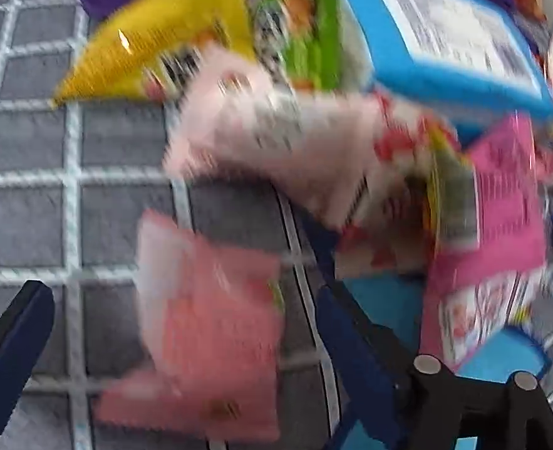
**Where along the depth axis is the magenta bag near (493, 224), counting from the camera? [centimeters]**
Roughly 13.1 cm.

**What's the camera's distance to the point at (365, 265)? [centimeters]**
That's 15.8 cm.

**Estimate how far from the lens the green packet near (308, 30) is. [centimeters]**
It's roughly 14.1 cm from the lens.

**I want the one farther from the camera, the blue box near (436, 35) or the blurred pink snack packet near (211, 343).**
The blue box, I'd say.

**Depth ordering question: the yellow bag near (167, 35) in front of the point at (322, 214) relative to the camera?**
Yep

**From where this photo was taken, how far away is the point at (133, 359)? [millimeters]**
It's roughly 115 mm from the lens.

